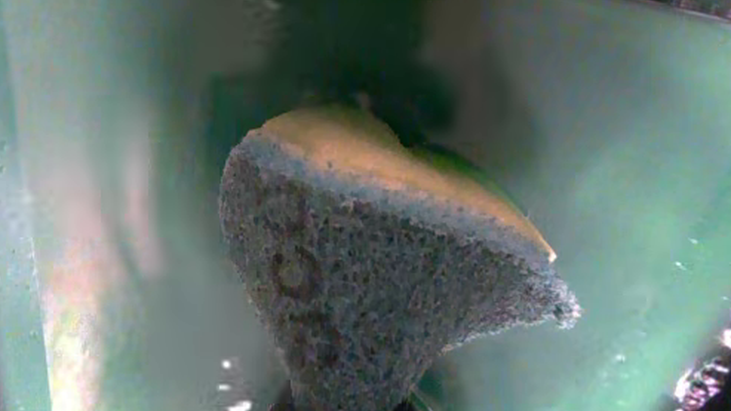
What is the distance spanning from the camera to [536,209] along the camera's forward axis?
102 mm

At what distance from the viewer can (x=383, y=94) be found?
0.287ft

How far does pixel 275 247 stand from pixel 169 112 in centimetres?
3.8

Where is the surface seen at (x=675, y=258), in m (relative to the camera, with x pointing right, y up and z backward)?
(0.070, -0.012, -0.111)

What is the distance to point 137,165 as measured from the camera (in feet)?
0.304

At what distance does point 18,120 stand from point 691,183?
135 mm

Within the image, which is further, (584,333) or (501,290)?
(584,333)

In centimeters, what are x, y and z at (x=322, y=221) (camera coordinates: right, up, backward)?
(-0.6, -0.2, -6.6)

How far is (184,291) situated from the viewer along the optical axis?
0.107 metres

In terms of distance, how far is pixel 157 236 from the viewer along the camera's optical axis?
100 millimetres

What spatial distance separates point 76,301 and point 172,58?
6.3 centimetres

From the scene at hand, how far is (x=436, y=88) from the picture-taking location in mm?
88

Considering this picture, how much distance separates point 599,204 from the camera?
0.338ft

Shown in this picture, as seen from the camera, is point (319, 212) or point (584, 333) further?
point (584, 333)

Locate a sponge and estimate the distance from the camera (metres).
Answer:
(368,279), 0.068 metres

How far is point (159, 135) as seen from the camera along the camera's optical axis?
0.295 ft

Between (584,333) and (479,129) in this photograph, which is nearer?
(479,129)

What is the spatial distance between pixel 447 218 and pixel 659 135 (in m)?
0.057
